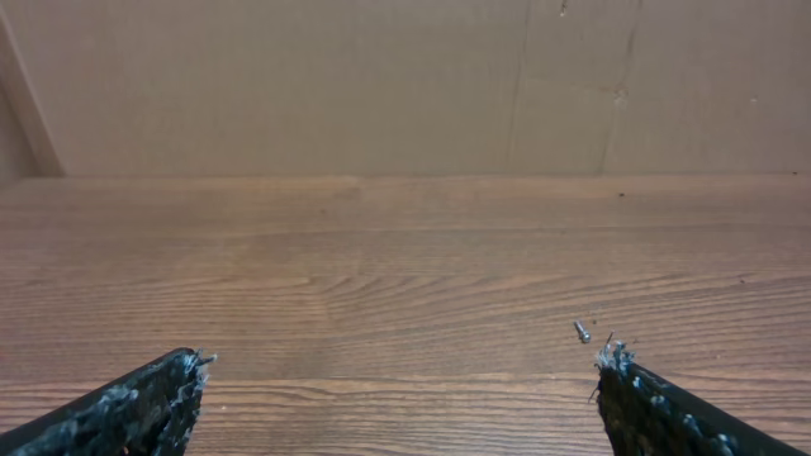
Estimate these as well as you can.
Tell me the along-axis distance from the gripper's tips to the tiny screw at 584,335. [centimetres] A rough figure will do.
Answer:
19 cm
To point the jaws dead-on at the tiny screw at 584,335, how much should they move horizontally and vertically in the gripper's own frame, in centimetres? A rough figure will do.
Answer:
right: 15 cm, down: 15 cm
